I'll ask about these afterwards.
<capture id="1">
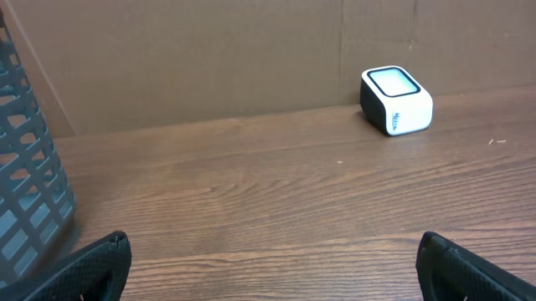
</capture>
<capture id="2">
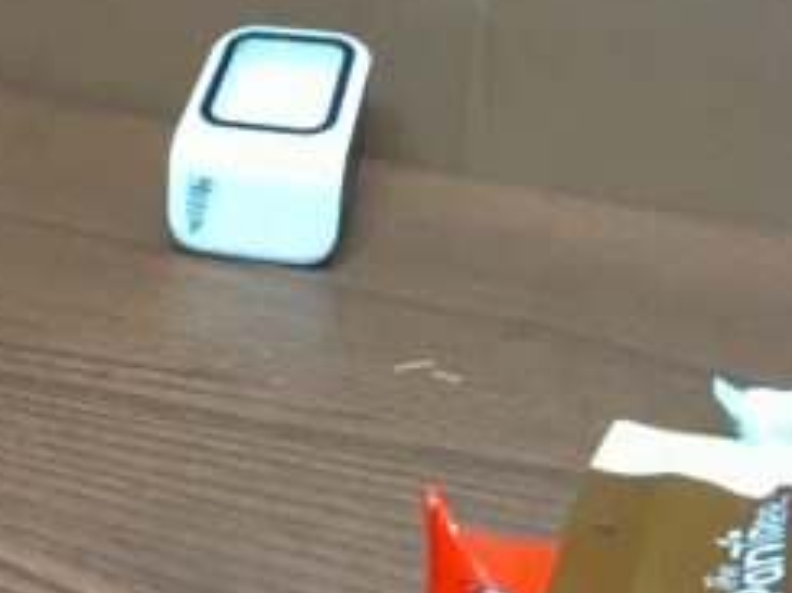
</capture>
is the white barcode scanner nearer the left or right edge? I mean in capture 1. right
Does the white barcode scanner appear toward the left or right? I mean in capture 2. left
